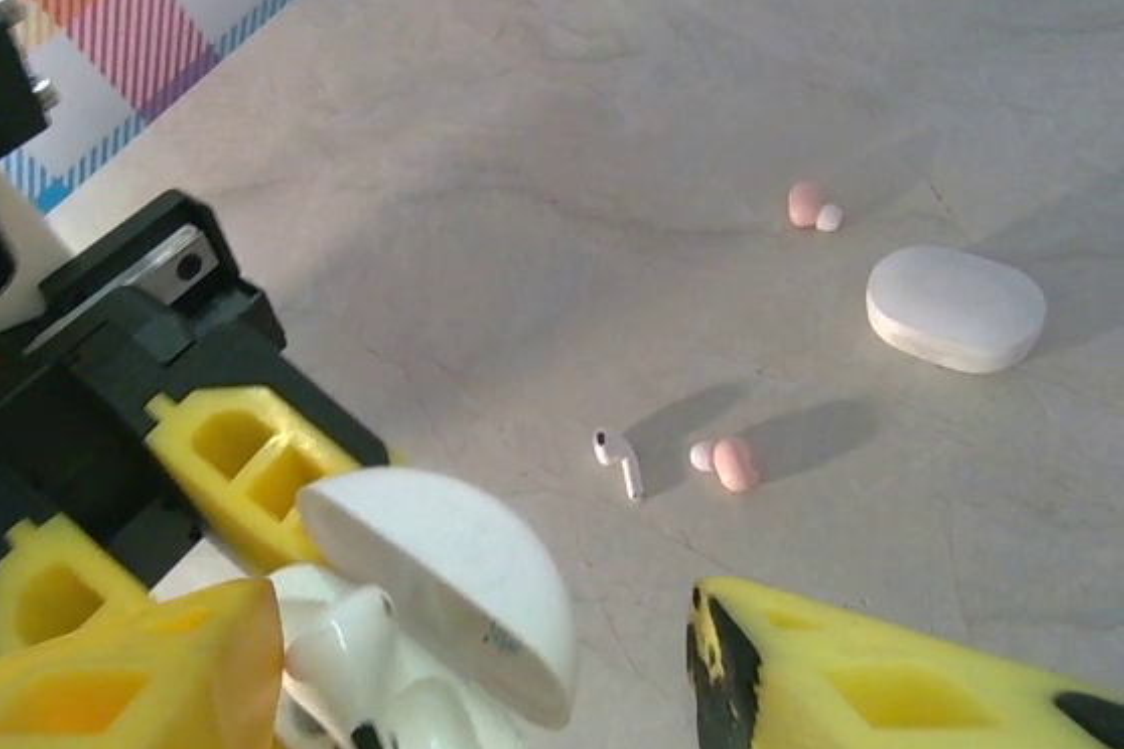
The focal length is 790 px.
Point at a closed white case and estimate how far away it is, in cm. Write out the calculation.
Position in the image: (955, 307)
Opposite edges: (936, 362), (972, 254)
Size in the image = √((972 − 936)² + (362 − 254)²) = 114 px
Real size ≈ 4.4 cm
Distance from the camera = focal length × real size / size in the image = 790 × 4.4 / 114 = 30.5 cm
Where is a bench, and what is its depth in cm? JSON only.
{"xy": [681, 77], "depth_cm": 44.4}
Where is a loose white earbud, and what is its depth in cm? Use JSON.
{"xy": [629, 474], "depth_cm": 32.6}
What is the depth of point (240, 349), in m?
0.135
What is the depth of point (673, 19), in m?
0.474
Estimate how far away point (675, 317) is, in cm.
36.2
